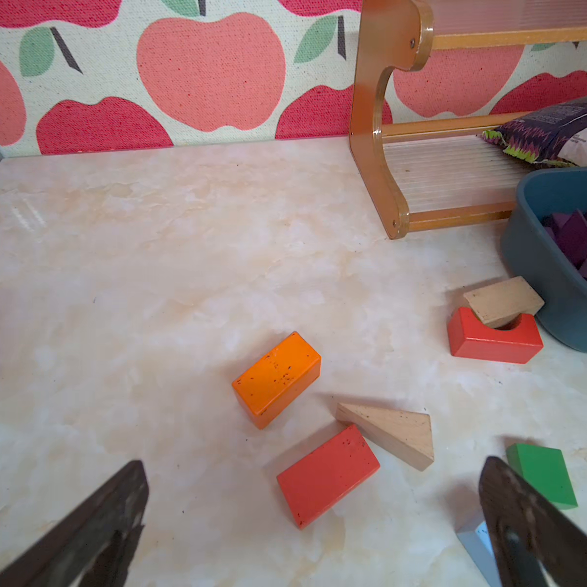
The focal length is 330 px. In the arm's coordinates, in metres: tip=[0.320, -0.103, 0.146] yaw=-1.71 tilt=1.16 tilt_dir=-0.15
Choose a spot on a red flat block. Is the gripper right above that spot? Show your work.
Red flat block: pixel (327, 475)
Going straight down, the gripper lands at: (307, 524)
Gap right in the image: about 0.014 m
Gap up in the image: about 0.024 m
Image right, in the arm's axes = (cos(yaw), sin(yaw)) = (cos(-1.71), sin(-1.71)) = (-0.139, -0.990)
Image up, in the arm's axes = (-sin(yaw), cos(yaw)) = (0.990, -0.139)
Move = gap right * image right + gap up * image up = 0.014 * (-0.139, -0.990) + 0.024 * (0.990, -0.139) = (0.022, -0.017) m
Goal = tip + move = (0.320, -0.103) + (0.022, -0.017) = (0.342, -0.120) m
Length of the move = sqrt(0.022^2 + (-0.017)^2) = 0.028 m
Lined up (within 0.02 m)? 0.028 >= 0.02, so no
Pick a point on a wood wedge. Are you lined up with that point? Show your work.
Wood wedge: pixel (392, 432)
Going straight down, the gripper lands at: (307, 524)
Gap right in the image: about 0.055 m
Gap up in the image: about 0.043 m
Image right, in the arm's axes = (cos(yaw), sin(yaw)) = (cos(-1.71), sin(-1.71)) = (-0.139, -0.990)
Image up, in the arm's axes = (-sin(yaw), cos(yaw)) = (0.990, -0.139)
Move = gap right * image right + gap up * image up = 0.055 * (-0.139, -0.990) + 0.043 * (0.990, -0.139) = (0.035, -0.060) m
Goal = tip + move = (0.320, -0.103) + (0.035, -0.060) = (0.355, -0.163) m
Length of the move = sqrt(0.035^2 + (-0.060)^2) = 0.069 m
Lined up (within 0.02 m)? 0.069 >= 0.02, so no
